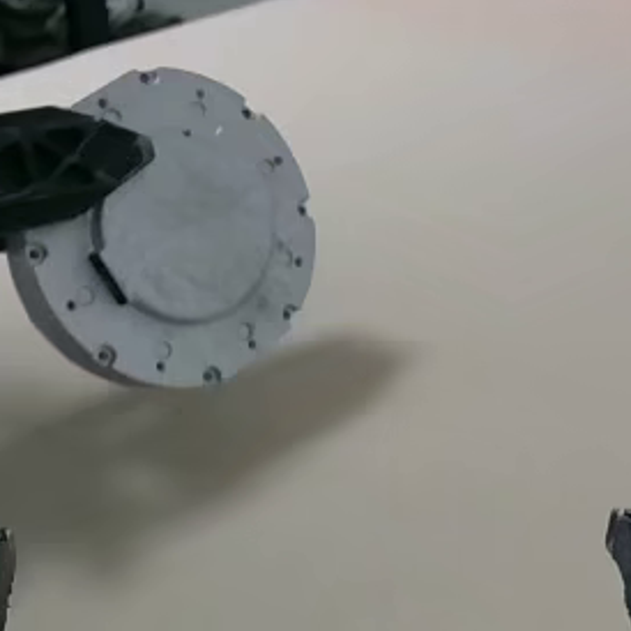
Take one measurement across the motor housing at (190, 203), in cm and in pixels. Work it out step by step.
Actual span: about 9.5 cm
Endpoints: (103, 377), (244, 96)
Span in the image = sqrt((244 - 103)^2 + (377 - 96)^2) = 314 px
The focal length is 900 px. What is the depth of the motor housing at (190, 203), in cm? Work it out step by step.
Depth = focal length * actual span / span in the image = 900 * 9.5 / 314 = 27.2 cm
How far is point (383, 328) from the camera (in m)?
0.33
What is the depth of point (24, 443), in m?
0.29
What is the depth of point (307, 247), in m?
0.28
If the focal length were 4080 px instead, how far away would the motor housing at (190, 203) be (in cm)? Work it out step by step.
Depth = focal length * actual span / span in the image = 4080 * 9.5 / 314 = 123.4 cm
